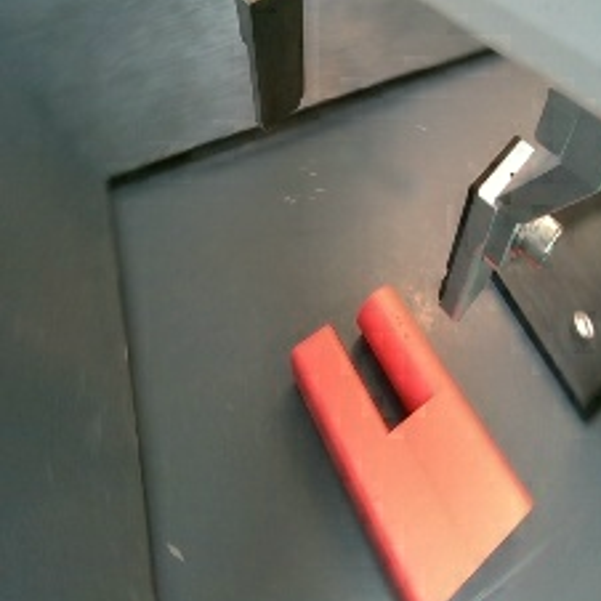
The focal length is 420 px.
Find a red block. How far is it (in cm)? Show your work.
Location: (437, 495)
Opposite edges: (349, 487), (469, 408)
Size in the image = √((469 − 349)² + (487 − 408)²) = 144 px
Actual size ≈ 6.0 cm
Distance = focal length × actual size ÷ size in the image = 420 × 6.0 ÷ 144 = 17.5 cm
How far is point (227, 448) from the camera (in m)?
0.20
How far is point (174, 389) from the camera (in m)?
0.21
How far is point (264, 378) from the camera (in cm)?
21.8
